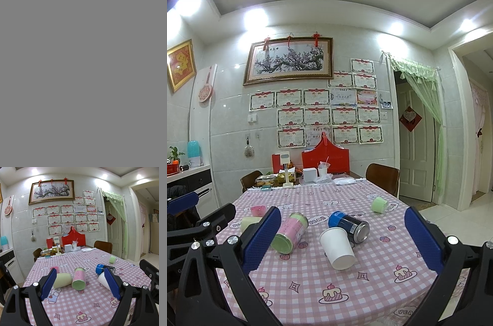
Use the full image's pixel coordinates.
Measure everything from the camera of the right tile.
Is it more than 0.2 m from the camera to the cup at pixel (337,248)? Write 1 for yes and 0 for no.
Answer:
1
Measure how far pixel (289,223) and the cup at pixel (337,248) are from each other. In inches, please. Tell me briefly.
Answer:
Pixel (289,223) and the cup at pixel (337,248) sit about 6.3 in from each other.
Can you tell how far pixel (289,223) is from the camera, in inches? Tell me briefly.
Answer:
Pixel (289,223) has a depth from the camera of 15.6 in.
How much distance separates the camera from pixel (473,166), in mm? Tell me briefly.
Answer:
The distance between the lens and pixel (473,166) is 1492 mm.
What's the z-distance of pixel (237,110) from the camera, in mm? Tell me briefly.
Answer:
Measured from the camera, pixel (237,110) is 1366 mm away.
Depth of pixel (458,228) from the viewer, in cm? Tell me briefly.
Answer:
Pixel (458,228) is at a depth of 123.0 cm.
